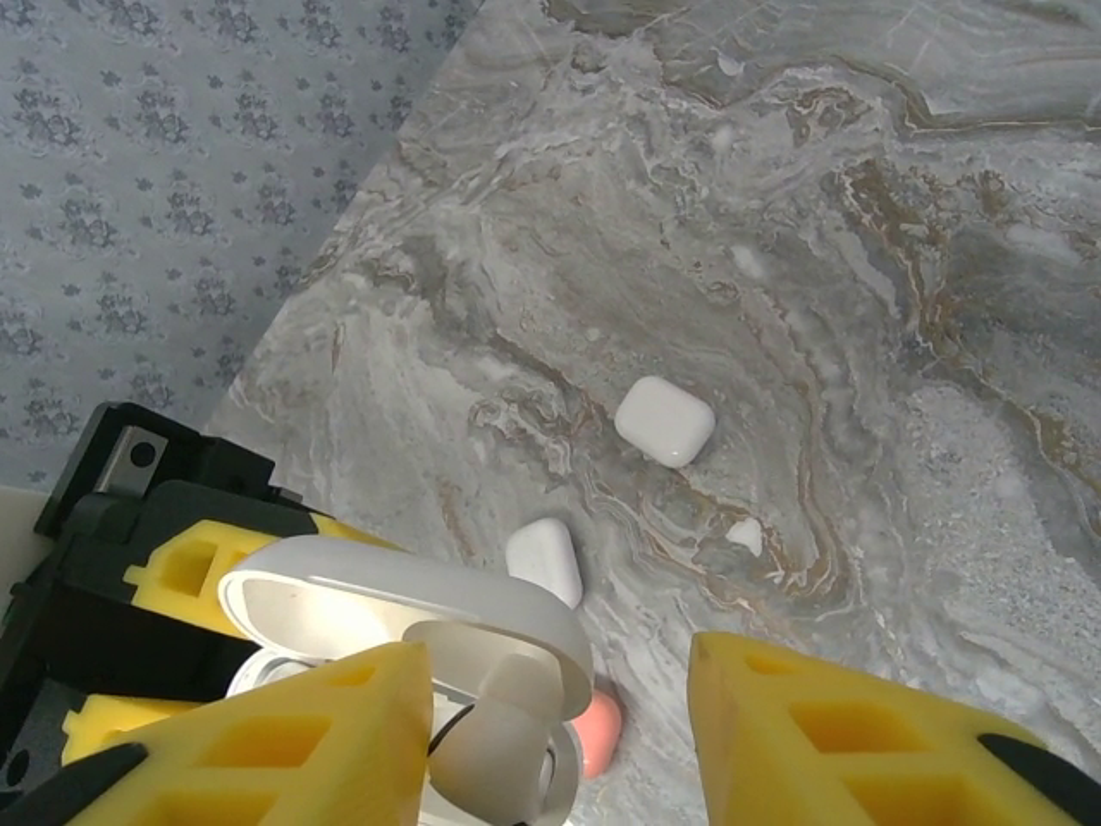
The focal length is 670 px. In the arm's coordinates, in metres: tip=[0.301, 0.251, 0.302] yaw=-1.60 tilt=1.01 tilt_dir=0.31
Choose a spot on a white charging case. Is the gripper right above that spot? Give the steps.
White charging case: pixel (312, 597)
Where the gripper would land: (562, 668)
Gap right in the image ≈ -0.033 m
Gap up in the image ≈ 0.011 m
Image right, in the arm's axes = (cos(yaw), sin(yaw)) = (cos(-1.60), sin(-1.60)) = (-0.029, -1.000)
Image up, in the arm's axes = (-sin(yaw), cos(yaw)) = (1.000, -0.029)
Move = gap right × image right + gap up × image up = -0.033 × (-0.029, -1.000) + 0.011 × (1.000, -0.029) = (0.012, 0.033) m
Goal = tip + move = (0.301, 0.251) + (0.012, 0.033) = (0.313, 0.284) m
Distance to move = √(0.012² + 0.033²) = 0.035 m
Lined up (within 0.02 m)? 0.035 ≥ 0.02, so no
